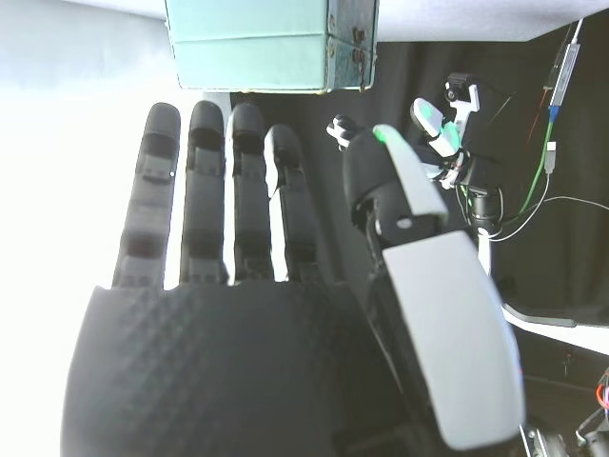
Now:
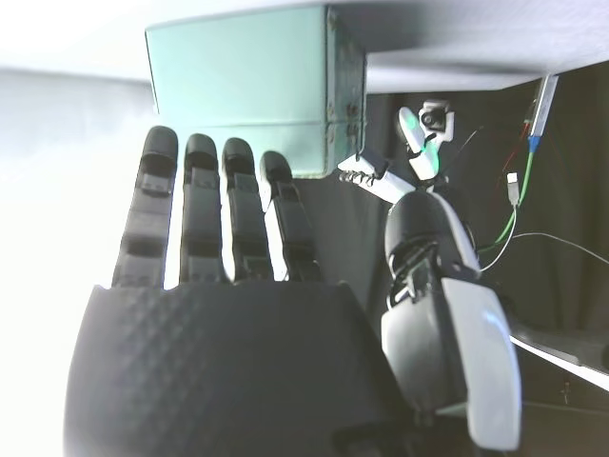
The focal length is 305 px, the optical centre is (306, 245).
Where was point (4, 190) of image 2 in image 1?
[26, 118]
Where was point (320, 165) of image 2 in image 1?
[320, 79]
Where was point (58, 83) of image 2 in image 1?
[75, 13]
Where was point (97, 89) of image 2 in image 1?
[113, 21]
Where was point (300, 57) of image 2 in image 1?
out of view
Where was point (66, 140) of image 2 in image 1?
[83, 72]
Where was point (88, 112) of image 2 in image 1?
[104, 45]
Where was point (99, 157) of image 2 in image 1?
[115, 92]
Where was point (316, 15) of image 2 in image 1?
out of view
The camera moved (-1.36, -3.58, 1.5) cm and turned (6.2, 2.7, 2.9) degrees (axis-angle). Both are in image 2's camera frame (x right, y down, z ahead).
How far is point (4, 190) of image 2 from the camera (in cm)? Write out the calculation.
In image 1: (26, 118)
Lens distortion: too large to triangulate
Estimated depth ≈ 32.8 cm
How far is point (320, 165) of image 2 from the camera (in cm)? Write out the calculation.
In image 1: (320, 79)
Lens distortion: small
Corrected for the turn = (320, 79) rotated by (-6.2, -2.7, -2.9) degrees = (298, 119)
Shift in y = 119 − 165 = -46 px
Pixels from centre = 119 − 245 = -126 px
Depth = (focal length × move down − pixels from centre × move ahead) ÷ shift = (305 × (-3.58) − (-126) × 1.5) ÷ (-46) = (-1091.9 − (-189)) ÷ (-46) = -902.9 ÷ (-46) = 19.6 cm
